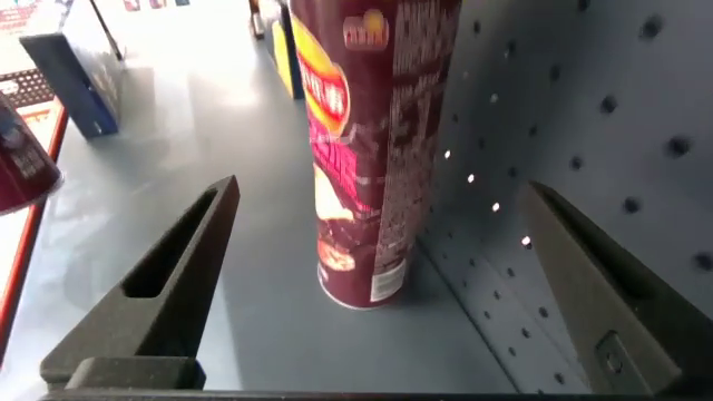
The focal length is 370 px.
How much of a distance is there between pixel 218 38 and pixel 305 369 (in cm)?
52.6

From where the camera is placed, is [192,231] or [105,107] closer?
[192,231]

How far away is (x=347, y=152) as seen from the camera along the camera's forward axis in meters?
0.153

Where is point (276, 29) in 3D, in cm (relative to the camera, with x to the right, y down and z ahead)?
(-9.0, -20.0, 42.8)

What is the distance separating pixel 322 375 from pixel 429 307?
85 millimetres

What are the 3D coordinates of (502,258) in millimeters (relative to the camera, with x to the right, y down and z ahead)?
(81, 33, 198)

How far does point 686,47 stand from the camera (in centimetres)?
9.9

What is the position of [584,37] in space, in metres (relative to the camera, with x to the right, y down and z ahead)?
(0.079, -0.056, 0.124)

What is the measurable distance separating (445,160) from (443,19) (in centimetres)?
11.5

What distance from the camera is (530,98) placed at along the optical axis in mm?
152

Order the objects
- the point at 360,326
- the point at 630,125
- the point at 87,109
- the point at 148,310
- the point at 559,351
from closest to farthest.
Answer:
the point at 148,310, the point at 630,125, the point at 559,351, the point at 360,326, the point at 87,109

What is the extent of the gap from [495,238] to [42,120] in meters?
0.491

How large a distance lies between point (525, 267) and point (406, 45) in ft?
0.418

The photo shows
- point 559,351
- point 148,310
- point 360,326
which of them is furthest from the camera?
point 360,326

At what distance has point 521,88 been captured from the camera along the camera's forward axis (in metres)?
0.155

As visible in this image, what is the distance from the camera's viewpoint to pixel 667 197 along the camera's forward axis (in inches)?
4.44

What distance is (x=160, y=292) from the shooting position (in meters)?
0.077

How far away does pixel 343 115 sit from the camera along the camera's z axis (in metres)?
0.140

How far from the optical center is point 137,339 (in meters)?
0.067

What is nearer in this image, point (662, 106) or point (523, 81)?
point (662, 106)

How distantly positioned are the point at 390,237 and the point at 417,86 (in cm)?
8.7

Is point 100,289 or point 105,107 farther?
point 105,107

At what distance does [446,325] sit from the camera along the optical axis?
0.246 meters
